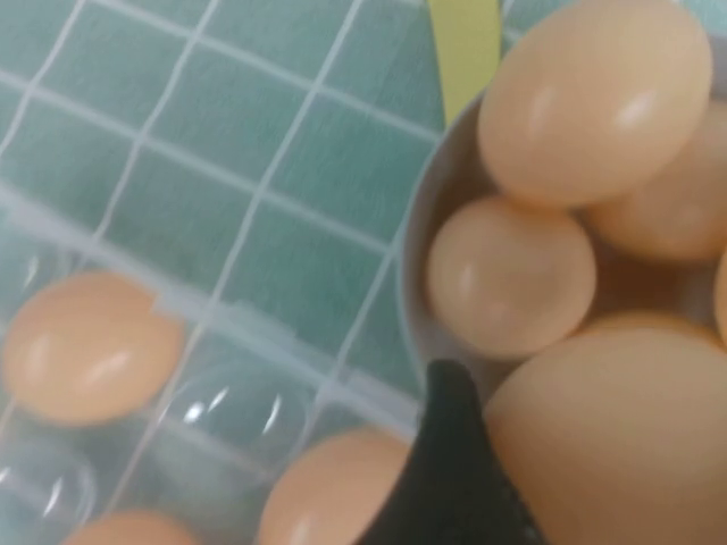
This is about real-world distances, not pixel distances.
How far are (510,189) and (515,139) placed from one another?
1.3 cm

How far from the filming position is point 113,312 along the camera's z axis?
0.193m

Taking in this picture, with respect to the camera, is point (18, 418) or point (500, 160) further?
point (18, 418)

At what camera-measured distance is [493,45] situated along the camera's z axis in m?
0.207

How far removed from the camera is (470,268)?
163 millimetres

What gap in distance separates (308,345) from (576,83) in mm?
109

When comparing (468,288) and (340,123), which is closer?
(468,288)

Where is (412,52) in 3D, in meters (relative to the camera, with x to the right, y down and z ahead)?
(0.018, -0.071, 0.215)

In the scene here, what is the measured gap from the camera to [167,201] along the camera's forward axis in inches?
8.77

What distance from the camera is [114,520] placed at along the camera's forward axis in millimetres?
188

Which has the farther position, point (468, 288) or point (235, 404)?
point (235, 404)

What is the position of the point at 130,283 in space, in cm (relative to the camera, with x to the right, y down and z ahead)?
(-6.6, 0.1, 20.1)

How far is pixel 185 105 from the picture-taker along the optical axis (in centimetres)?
22.6

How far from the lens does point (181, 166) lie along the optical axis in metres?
0.224

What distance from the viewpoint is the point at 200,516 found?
209mm

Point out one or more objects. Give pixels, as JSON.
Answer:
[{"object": "bowl", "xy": [416, 273]}, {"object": "egg", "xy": [618, 443]}]
